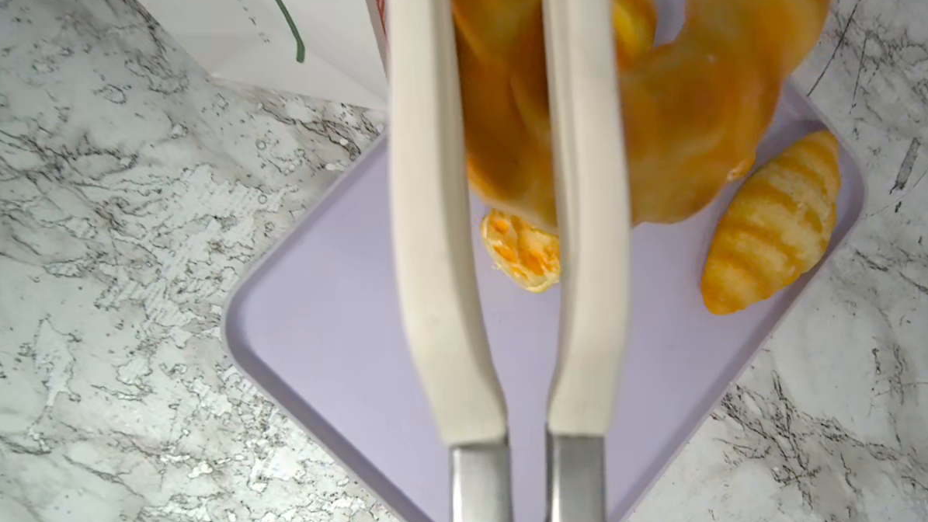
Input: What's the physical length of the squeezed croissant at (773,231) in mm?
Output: 111 millimeters.
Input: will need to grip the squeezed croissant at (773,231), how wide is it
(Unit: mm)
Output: 66 millimeters.
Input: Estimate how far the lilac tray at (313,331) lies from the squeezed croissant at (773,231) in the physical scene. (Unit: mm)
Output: 292 millimeters.
